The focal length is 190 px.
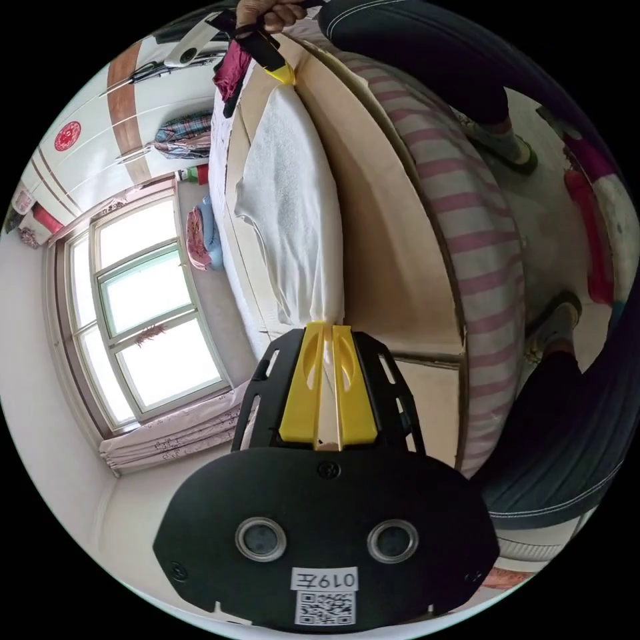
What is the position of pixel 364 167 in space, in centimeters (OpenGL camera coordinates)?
(3.8, 14.7, -13.8)

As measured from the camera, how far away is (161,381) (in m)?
2.183

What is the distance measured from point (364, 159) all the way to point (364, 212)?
5.3cm

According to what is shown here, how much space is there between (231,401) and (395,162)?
2.699 m

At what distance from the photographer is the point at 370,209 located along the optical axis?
0.510 ft

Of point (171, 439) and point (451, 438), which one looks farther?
point (171, 439)

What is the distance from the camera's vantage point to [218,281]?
2.270 metres

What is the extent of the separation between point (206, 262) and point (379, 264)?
87.02 inches

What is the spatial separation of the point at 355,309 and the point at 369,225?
0.102 meters

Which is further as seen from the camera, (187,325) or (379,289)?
(187,325)

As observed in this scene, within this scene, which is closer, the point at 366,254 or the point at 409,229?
the point at 409,229

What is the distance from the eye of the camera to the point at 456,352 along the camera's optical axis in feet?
0.466

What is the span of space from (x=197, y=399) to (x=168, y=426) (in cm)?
64.0

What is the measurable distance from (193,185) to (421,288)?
348.4 cm

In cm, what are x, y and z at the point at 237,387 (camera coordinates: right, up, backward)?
(-118.1, -86.5, -232.6)

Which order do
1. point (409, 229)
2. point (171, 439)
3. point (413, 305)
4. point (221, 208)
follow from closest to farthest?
point (409, 229) < point (413, 305) < point (221, 208) < point (171, 439)

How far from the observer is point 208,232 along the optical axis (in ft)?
5.431

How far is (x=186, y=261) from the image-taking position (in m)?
2.117

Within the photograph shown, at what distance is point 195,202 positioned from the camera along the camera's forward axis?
204.2cm

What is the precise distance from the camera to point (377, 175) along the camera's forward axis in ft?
0.434

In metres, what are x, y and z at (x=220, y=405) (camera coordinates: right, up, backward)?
(-1.360, -1.073, -2.126)

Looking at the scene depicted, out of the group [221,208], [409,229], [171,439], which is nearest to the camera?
[409,229]

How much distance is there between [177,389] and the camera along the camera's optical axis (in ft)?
7.526
